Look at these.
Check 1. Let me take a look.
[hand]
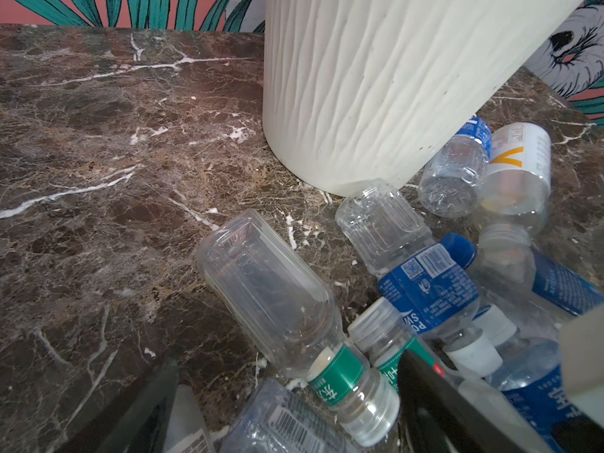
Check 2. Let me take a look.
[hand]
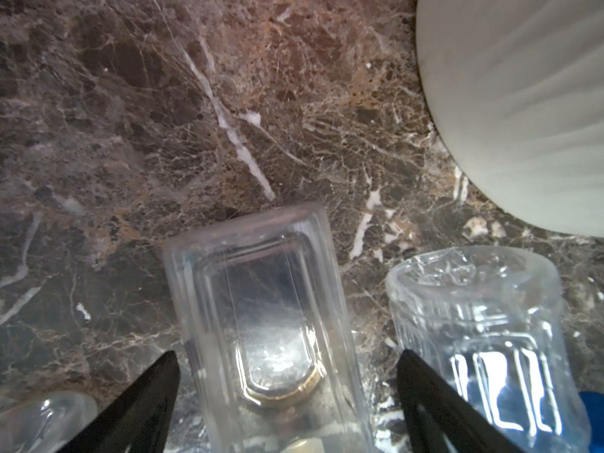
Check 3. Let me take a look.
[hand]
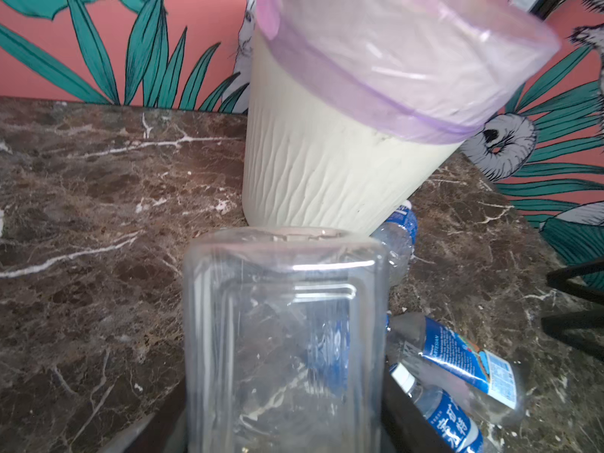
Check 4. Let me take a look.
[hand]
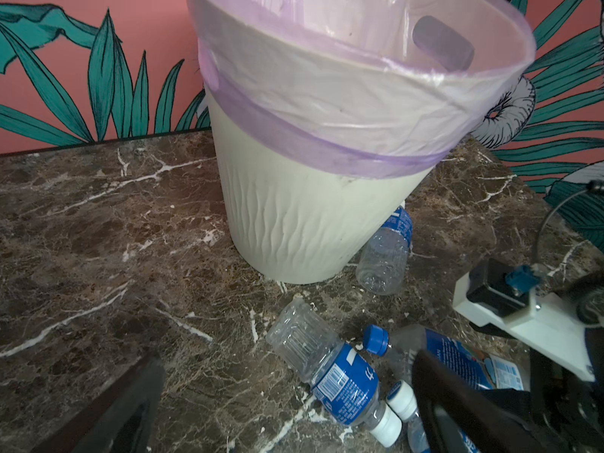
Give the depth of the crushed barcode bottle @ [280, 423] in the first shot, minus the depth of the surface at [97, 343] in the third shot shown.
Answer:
-11.3 cm.
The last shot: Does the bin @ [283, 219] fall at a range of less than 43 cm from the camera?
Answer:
Yes.
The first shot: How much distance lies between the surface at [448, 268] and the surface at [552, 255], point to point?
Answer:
Approx. 23.0 cm.
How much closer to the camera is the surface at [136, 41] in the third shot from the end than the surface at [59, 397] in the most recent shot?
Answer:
13.7 cm.
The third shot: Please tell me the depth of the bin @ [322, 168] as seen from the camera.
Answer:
Approx. 24.5 cm.
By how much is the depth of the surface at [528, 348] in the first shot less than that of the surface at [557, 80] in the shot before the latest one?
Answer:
42.4 cm.
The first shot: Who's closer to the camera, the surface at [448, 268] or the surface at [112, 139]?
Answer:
The surface at [448, 268].
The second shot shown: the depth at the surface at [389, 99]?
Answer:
Approx. 14.8 cm.
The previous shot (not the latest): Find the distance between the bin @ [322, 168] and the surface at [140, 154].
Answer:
Approx. 33.6 cm.
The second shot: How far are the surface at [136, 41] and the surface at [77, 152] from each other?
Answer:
Approx. 6.0 cm.
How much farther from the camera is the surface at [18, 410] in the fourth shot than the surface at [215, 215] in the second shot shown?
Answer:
11.4 cm.
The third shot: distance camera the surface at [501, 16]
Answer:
Approx. 27.6 cm.
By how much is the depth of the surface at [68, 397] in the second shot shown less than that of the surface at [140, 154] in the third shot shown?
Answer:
28.7 cm.
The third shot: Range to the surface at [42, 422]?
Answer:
Approx. 21.2 cm.
